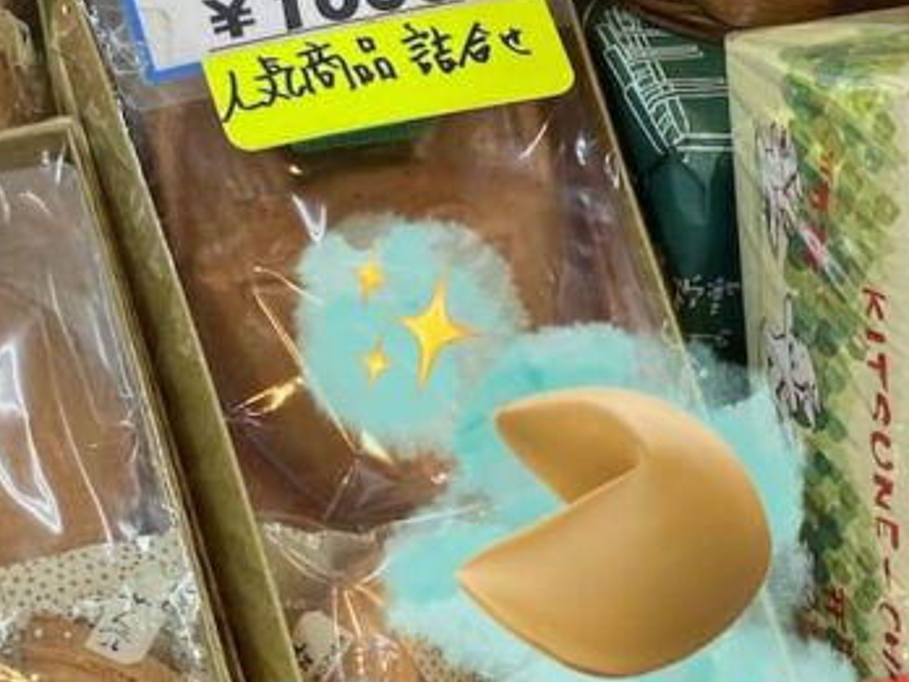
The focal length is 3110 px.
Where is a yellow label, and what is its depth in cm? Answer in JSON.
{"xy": [387, 71], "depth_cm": 111.5}
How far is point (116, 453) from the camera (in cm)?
108.4
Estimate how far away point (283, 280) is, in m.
1.111
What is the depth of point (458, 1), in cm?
113.1
